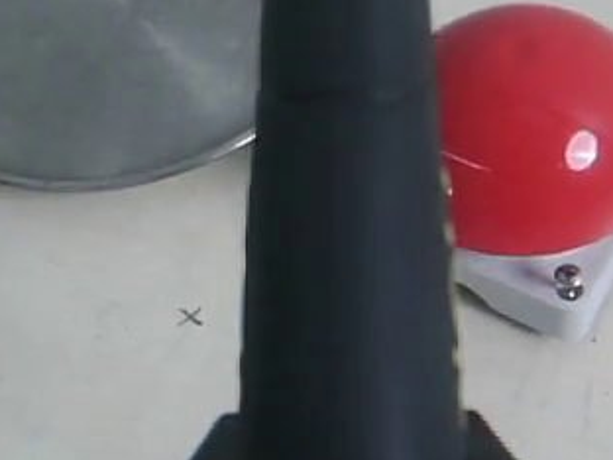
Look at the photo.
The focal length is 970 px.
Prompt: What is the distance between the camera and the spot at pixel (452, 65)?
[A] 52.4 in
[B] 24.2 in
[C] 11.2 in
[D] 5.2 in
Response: [C]

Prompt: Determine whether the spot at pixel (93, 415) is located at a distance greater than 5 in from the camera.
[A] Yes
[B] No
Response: [A]

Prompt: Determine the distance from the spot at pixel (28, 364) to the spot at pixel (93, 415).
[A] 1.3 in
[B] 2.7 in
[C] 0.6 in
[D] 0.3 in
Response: [A]

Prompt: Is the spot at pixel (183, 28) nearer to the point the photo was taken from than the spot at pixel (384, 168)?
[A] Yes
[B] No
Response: [B]

